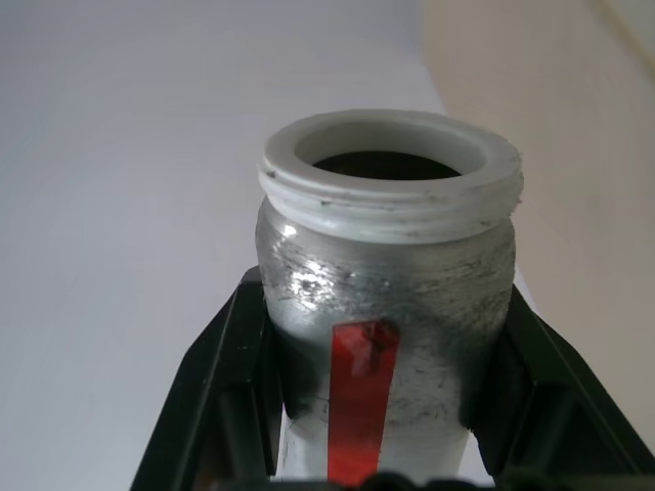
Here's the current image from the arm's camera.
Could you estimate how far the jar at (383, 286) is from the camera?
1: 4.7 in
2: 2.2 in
2
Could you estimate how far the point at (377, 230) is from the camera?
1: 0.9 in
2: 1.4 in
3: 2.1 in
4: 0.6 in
3
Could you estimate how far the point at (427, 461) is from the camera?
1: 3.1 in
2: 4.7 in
1
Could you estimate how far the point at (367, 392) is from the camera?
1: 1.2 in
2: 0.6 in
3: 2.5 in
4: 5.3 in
3
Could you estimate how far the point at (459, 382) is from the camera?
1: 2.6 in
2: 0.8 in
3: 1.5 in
1
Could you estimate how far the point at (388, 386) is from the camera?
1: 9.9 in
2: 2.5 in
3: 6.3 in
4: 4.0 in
2
